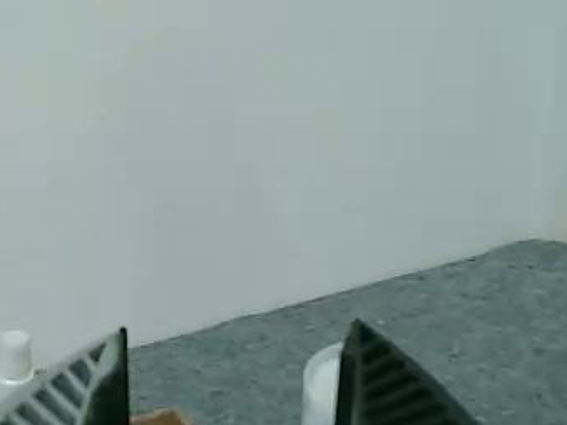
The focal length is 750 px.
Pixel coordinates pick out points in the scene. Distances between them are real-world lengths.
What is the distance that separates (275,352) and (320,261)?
0.174 m

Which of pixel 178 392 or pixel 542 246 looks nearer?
pixel 178 392

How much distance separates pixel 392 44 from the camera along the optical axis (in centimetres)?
70.1

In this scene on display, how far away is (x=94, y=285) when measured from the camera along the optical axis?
632 millimetres

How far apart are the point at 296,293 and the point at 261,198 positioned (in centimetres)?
11.1

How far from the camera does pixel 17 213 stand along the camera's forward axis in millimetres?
580

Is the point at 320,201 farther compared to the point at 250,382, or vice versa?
the point at 320,201

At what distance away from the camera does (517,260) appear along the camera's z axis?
30.60 inches

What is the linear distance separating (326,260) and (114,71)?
0.290 meters

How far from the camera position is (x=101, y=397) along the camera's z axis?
0.343 ft

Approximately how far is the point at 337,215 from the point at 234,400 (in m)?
0.260

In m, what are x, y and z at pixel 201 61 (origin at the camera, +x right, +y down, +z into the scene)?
(-0.067, -0.124, 0.615)

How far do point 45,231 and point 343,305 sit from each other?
0.267 metres

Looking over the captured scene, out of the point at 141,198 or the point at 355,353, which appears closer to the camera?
the point at 355,353

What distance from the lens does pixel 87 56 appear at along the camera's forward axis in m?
0.566

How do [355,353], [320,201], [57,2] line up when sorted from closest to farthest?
[355,353] → [57,2] → [320,201]

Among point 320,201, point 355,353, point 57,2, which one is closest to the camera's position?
point 355,353

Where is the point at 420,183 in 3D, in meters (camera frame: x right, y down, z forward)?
(0.137, -0.029, 0.779)

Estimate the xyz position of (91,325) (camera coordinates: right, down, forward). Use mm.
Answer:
(-167, 98, 642)

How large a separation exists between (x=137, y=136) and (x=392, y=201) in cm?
28.0

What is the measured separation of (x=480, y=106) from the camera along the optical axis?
781 millimetres

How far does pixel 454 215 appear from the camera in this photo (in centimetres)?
82.4

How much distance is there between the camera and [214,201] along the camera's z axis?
0.667 metres
